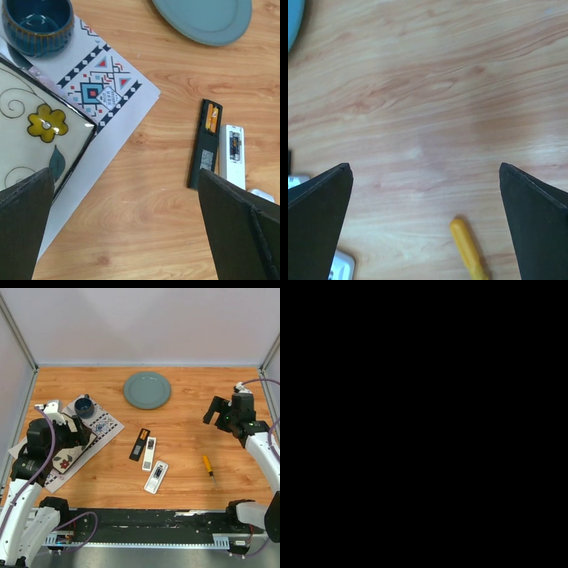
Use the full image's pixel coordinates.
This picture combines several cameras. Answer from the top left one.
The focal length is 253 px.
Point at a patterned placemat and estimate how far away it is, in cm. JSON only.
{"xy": [109, 93], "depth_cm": 36.8}
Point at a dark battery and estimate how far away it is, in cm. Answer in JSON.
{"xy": [234, 146], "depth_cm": 40.2}
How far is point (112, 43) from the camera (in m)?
0.387
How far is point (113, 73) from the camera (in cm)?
37.6
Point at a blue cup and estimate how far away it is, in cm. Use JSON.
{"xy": [38, 23], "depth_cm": 33.4}
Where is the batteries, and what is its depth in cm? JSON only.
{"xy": [212, 116], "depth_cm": 40.8}
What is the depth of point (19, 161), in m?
0.300
